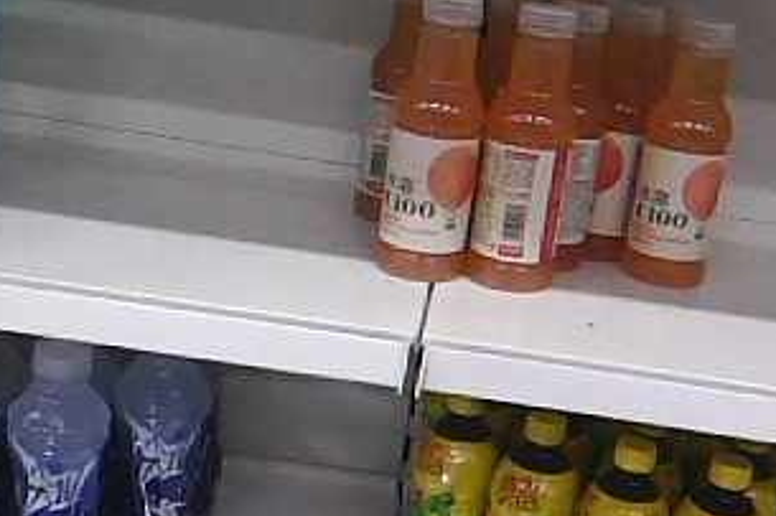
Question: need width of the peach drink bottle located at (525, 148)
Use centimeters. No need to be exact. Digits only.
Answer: 6

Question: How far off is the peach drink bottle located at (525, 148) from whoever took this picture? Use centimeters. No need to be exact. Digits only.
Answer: 86

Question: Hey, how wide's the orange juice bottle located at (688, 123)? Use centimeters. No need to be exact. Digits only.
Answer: 6

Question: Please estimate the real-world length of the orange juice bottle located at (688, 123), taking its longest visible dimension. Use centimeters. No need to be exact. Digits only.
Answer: 20

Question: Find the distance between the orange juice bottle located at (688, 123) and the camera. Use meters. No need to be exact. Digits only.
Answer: 0.92

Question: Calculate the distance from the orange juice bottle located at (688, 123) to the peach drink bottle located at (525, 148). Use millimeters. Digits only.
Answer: 141

